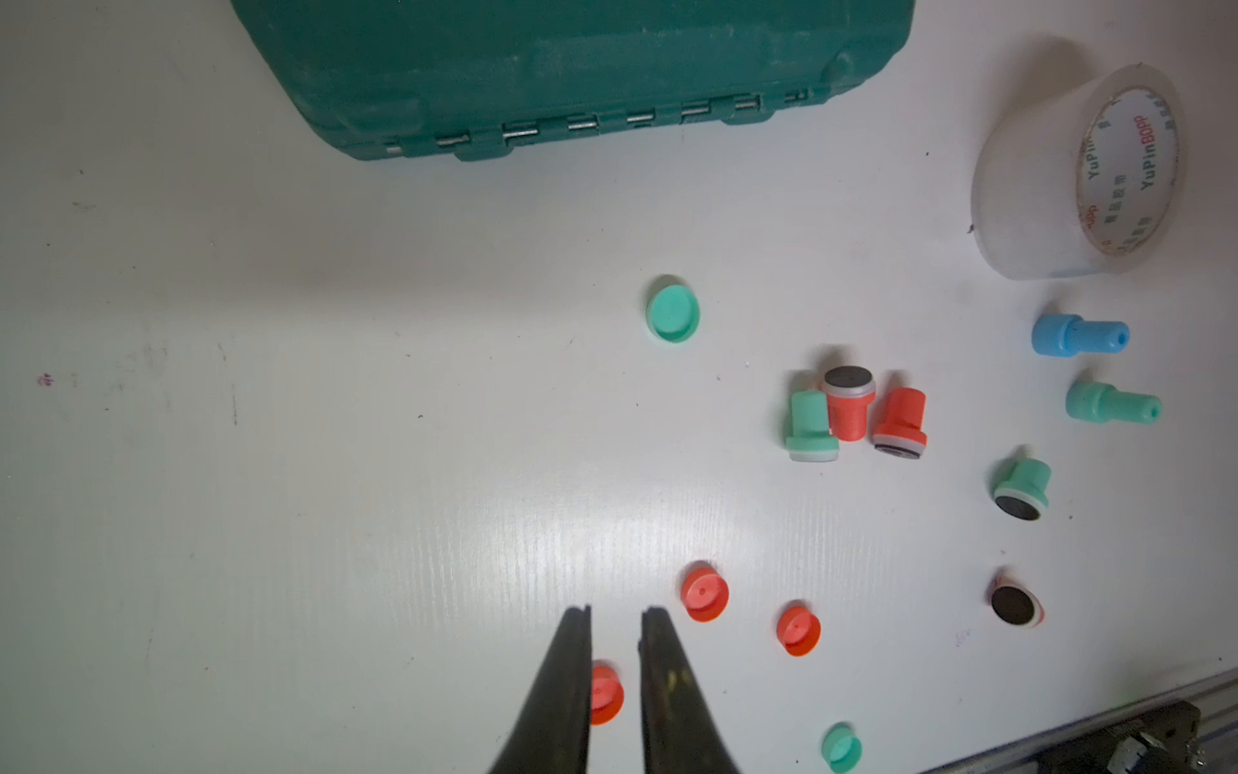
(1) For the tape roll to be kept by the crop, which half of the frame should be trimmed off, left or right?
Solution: Left.
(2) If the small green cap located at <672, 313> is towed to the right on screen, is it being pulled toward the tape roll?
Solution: Yes.
